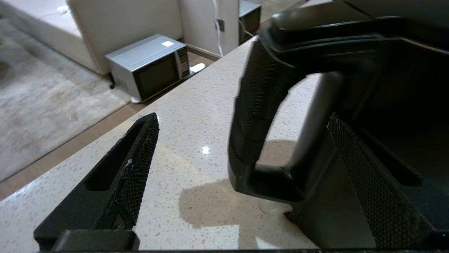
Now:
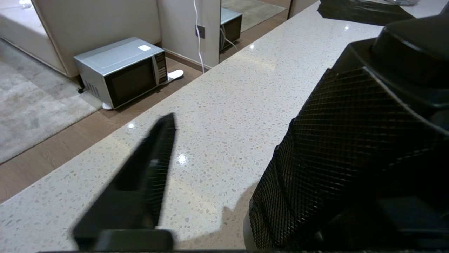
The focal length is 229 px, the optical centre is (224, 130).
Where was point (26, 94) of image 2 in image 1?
[66, 91]
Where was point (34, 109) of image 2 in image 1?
[74, 104]
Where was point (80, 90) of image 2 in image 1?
[111, 86]
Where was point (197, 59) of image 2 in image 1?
[217, 52]
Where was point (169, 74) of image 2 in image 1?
[191, 68]
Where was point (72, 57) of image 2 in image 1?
[103, 55]
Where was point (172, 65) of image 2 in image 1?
[194, 59]
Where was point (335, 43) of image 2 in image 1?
hidden
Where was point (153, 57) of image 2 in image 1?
[175, 52]
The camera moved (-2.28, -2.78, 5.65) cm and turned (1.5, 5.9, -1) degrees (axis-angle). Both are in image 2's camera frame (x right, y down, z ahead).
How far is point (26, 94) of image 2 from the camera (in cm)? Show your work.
Match in image 1: (66, 91)
Lens distortion: small
Without the rotation = (66, 91) rotated by (-1.5, -5.9, 1) degrees = (30, 91)
Shift in x = 30 - 26 = 4 px, too small to triangulate
Estimated depth ≈ 150.1 cm
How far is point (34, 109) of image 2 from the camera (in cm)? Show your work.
Match in image 1: (74, 104)
Lens distortion: small
Without the rotation = (74, 104) rotated by (-1.5, -5.9, 1) degrees = (39, 105)
Shift in x = 39 - 34 = 5 px, too small to triangulate
Estimated depth ≈ 141.0 cm
